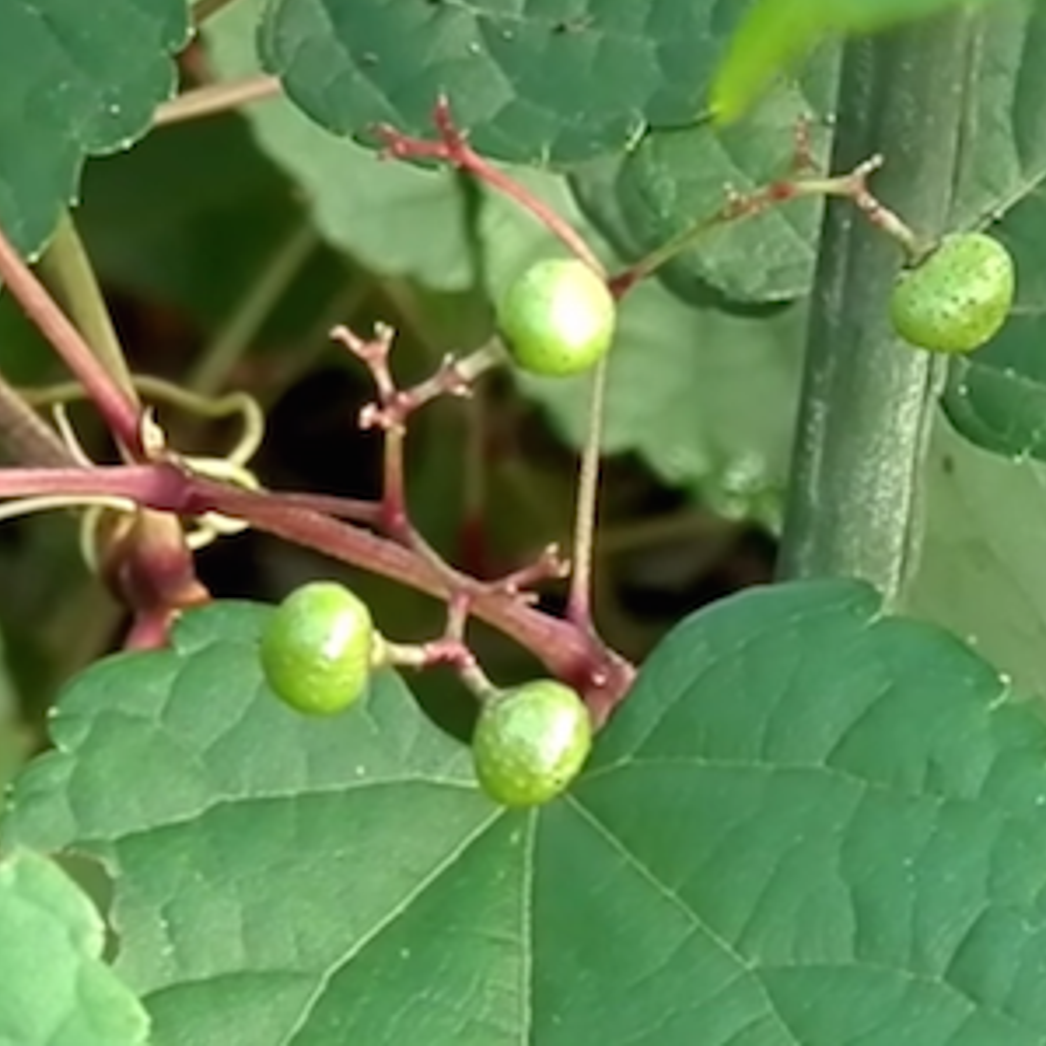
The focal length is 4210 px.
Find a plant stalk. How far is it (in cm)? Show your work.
Location: (858, 330)
Opposite edges: (837, 575), (914, 29)
Size in pixels = √((914 − 837)² + (575 − 29)²) = 551 px
Real size ≈ 3.2 cm
Distance from the camera = focal length × real size / size in pixels = 4210 × 3.2 / 551 = 24.5 cm
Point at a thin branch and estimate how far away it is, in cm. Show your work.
Location: (771, 201)
Opposite edges: (610, 278), (869, 194)
Size in pixels = √((869 − 610)² + (278 − 194)²) = 272 px
Real size ≈ 1.5 cm
Distance from the camera = focal length × real size / size in pixels = 4210 × 1.5 / 272 = 23.2 cm
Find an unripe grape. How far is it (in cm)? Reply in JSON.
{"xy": [320, 648], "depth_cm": 22.6}
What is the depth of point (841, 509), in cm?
25.2
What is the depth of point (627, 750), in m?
0.239
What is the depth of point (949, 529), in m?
0.309
